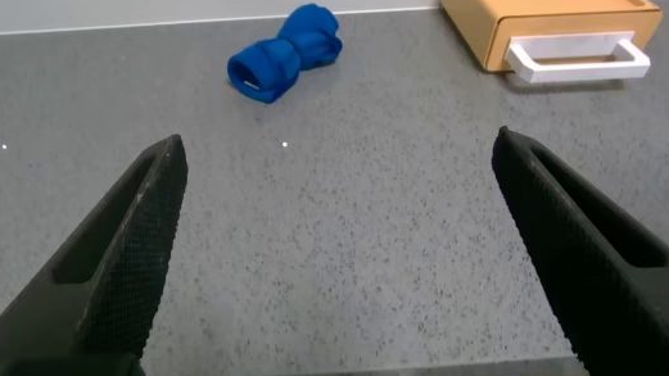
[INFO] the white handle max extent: 0.152 meters.
